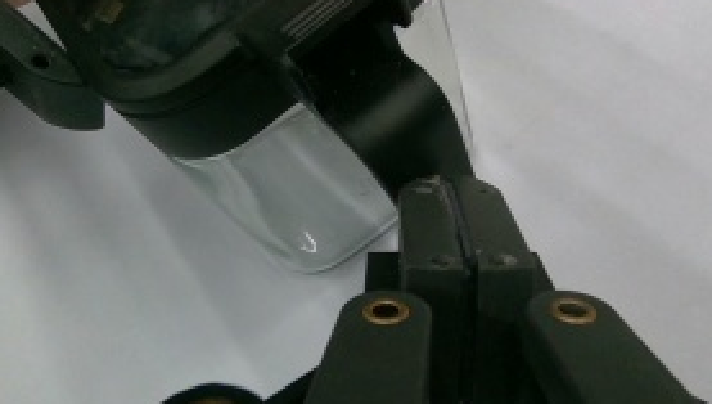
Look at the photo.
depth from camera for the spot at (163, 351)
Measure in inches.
~6.9 inches

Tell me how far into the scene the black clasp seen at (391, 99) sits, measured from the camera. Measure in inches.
~3.9 inches

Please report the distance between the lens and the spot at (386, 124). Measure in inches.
~3.9 inches

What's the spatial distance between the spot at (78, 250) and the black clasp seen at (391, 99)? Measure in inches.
~6.1 inches

